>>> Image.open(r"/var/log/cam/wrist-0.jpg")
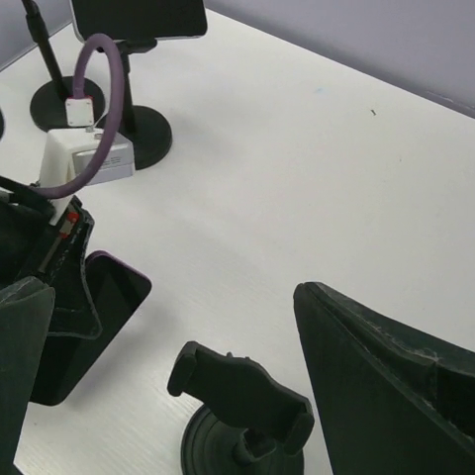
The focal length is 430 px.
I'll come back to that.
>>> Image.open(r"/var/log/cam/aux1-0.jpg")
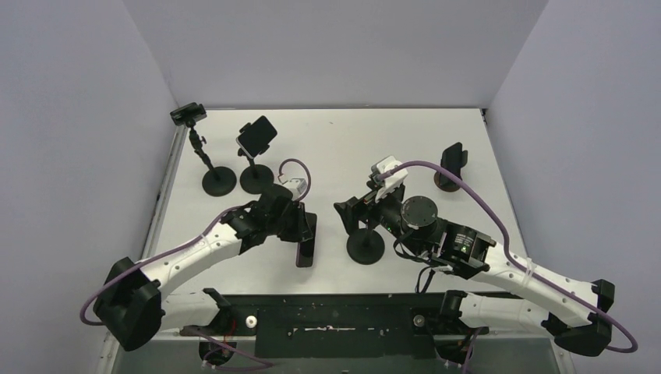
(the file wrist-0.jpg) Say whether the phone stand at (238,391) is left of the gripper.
no
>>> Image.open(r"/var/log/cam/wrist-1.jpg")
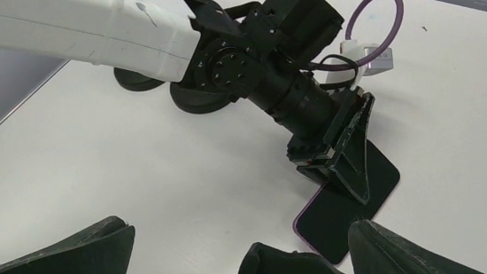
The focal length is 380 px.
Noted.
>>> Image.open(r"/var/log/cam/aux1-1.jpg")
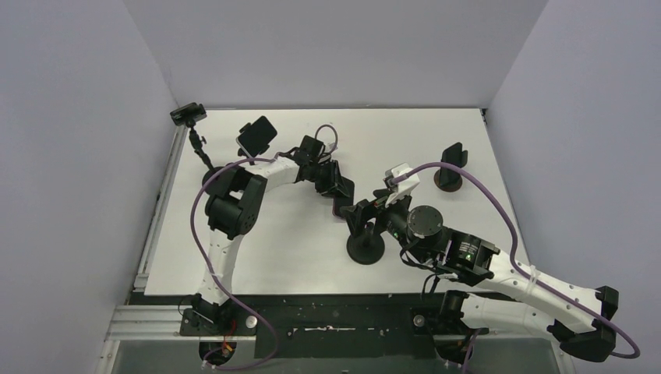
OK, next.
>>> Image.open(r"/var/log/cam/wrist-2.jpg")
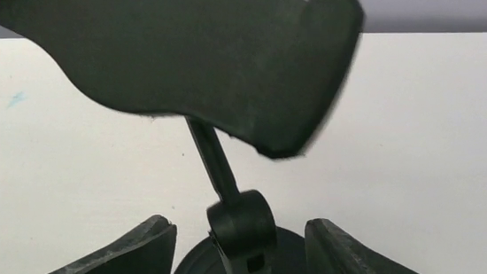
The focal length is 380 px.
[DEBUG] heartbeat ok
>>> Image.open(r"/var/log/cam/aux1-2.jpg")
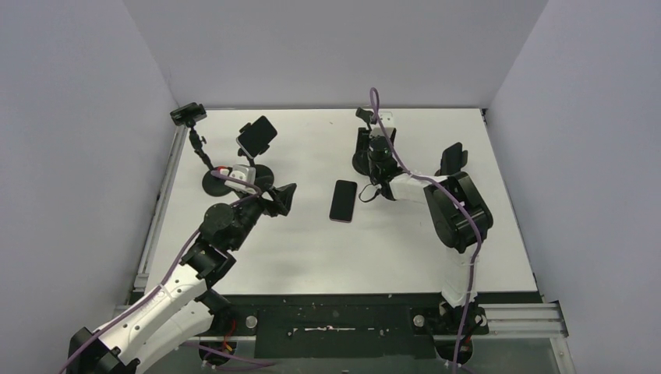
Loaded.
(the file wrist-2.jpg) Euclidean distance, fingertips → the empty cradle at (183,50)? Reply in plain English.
Looks like 9.4 cm.
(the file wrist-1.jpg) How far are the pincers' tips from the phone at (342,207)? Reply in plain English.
Around 32.4 cm, I'd say.
